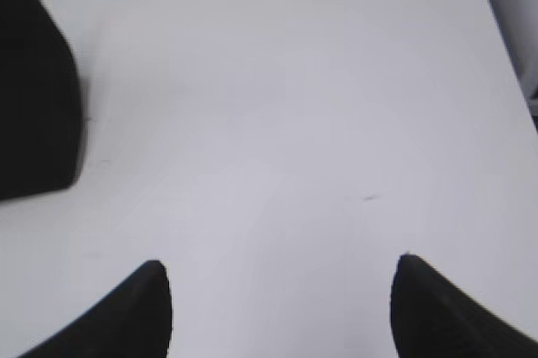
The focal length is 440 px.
**Question:** Which way should you move, and how far in each direction, so you point directly at the black bag @ 31,100? Roughly is fine.
**Answer:** 7 in left; 0 in up

**Question:** How deep is the black bag @ 31,100 relative to the fingertips, in the gripper's pointing direction? Roughly is fine.
**Answer:** 9 in

